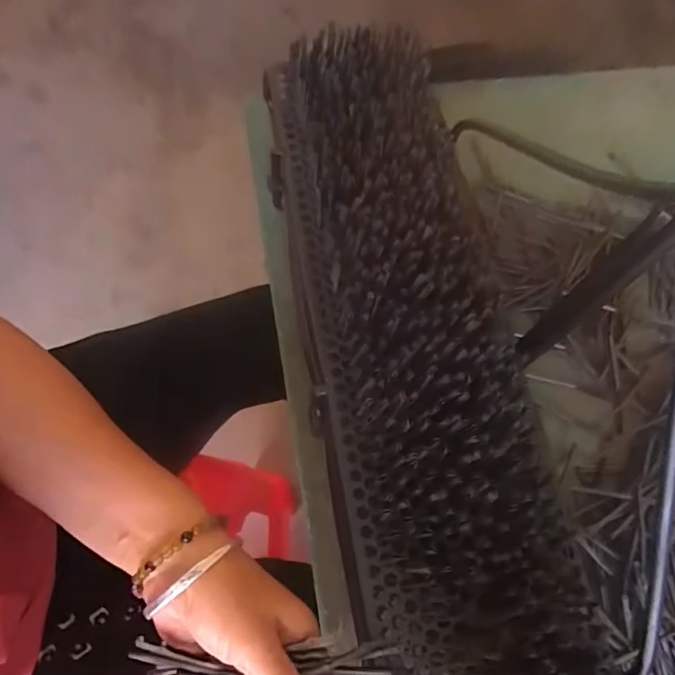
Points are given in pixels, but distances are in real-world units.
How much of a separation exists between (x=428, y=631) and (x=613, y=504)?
0.205 m

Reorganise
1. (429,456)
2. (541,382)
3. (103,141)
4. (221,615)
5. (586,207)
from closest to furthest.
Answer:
1. (221,615)
2. (429,456)
3. (541,382)
4. (586,207)
5. (103,141)

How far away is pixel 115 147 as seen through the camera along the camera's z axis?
4.487ft

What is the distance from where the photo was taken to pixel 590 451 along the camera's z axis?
0.395 m

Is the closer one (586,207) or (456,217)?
(456,217)

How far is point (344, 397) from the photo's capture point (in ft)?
1.035

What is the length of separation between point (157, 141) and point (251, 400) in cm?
97.8

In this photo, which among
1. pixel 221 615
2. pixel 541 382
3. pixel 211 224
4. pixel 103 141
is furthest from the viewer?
pixel 103 141

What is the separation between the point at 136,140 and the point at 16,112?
36.0 cm

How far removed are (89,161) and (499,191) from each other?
48.35 inches

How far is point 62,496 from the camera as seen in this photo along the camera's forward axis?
0.268 m

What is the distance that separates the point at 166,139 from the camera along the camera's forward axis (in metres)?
1.343

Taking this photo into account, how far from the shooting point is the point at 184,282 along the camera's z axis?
1.205 metres

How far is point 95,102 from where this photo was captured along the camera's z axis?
141.5 cm

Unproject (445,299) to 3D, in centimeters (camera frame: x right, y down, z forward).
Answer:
(7.2, -2.2, 31.7)

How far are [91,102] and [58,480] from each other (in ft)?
4.727

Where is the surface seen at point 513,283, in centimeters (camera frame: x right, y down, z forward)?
(16.7, -4.7, 45.2)

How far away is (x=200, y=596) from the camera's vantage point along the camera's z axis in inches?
8.65

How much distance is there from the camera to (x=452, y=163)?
0.379m

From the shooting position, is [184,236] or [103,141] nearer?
[184,236]

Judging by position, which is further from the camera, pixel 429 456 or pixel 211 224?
pixel 211 224

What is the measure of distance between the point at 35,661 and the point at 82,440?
167mm

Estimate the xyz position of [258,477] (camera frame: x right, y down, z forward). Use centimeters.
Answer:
(-15.0, 27.3, 88.9)
